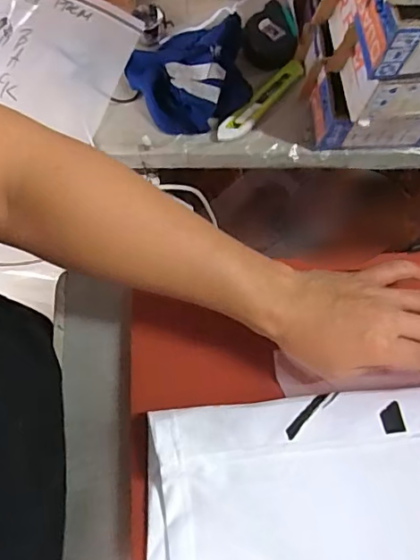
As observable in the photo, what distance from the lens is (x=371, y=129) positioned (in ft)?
1.916

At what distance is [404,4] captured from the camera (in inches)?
16.03

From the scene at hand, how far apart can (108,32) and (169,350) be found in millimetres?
436

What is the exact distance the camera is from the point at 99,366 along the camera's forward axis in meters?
0.447

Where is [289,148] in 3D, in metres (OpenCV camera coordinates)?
(0.103, -0.175, 0.651)

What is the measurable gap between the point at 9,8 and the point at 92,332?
0.504 m

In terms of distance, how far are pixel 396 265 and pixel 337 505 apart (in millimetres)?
197

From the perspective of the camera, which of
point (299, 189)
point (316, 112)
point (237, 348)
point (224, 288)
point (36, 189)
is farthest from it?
point (299, 189)

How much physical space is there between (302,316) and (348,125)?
295 mm

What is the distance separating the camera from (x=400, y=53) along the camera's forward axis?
0.443 m

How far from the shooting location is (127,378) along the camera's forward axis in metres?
0.441

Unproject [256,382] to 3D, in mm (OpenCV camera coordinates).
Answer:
(39, 85, 428)

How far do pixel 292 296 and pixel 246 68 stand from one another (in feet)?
1.395

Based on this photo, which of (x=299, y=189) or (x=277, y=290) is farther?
(x=299, y=189)

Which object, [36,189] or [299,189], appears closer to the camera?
[36,189]

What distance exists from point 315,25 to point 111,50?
263mm

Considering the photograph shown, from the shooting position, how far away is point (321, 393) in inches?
17.00

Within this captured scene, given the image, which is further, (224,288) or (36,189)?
(224,288)

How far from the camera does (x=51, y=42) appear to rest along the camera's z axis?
0.625 metres

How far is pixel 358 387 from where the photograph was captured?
437mm

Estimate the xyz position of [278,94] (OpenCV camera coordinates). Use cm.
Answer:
(9.1, -25.3, 66.2)

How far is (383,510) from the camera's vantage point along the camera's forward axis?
1.344ft

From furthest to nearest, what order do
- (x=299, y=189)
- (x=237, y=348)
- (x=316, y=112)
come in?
1. (x=299, y=189)
2. (x=316, y=112)
3. (x=237, y=348)
